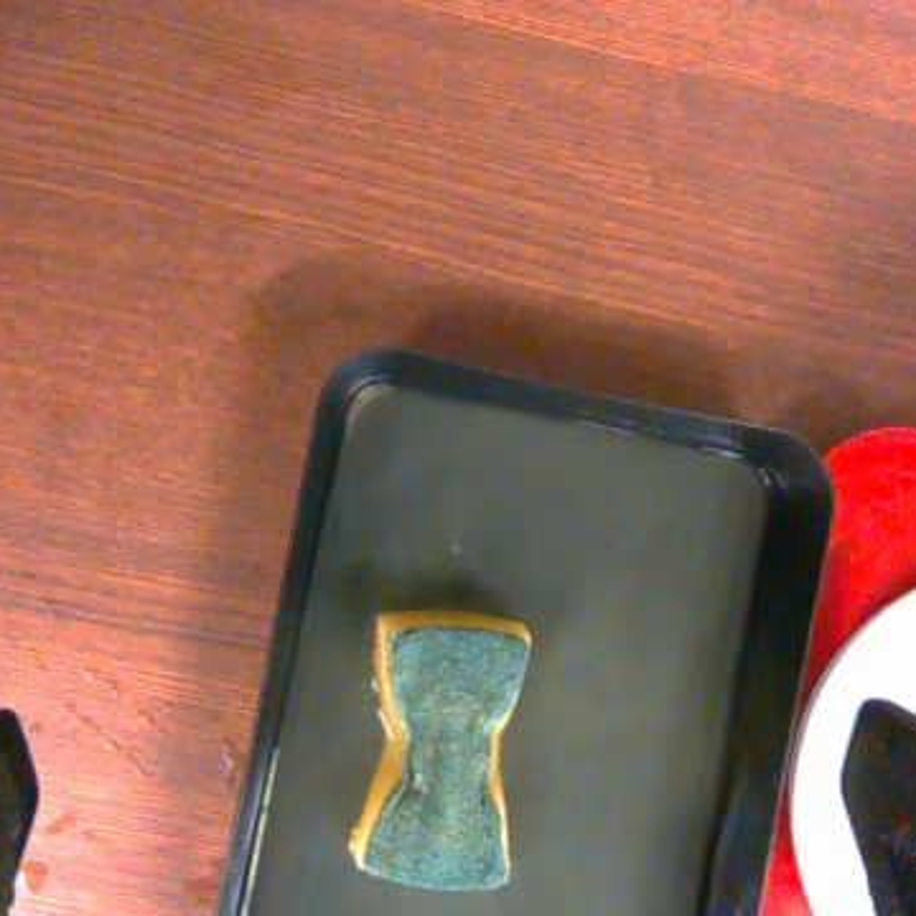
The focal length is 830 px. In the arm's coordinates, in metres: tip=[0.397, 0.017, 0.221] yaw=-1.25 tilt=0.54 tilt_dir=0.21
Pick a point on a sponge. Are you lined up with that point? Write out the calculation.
Sponge: pixel (451, 652)
Where the gripper would land: (404, 591)
Error right in the picture ≈ 0.016 m
Error up in the picture ≈ -0.020 m
Picture right, in the arm's axes = (cos(yaw), sin(yaw)) = (cos(-1.25), sin(-1.25)) = (0.315, -0.949)
Picture up, in the arm's axes = (-sin(yaw), cos(yaw)) = (0.949, 0.315)
Move = error right × picture right + error up × picture up = 0.016 × (0.315, -0.949) + (-0.020) × (0.949, 0.315) = (-0.014, -0.021) m
Goal = tip + move = (0.397, 0.017) + (-0.014, -0.021) = (0.383, -0.004) m
Length of the move = √((-0.014)² + (-0.021)²) = 0.025 m
Lined up (within 0.02 m)? 0.025 ≥ 0.02, so no
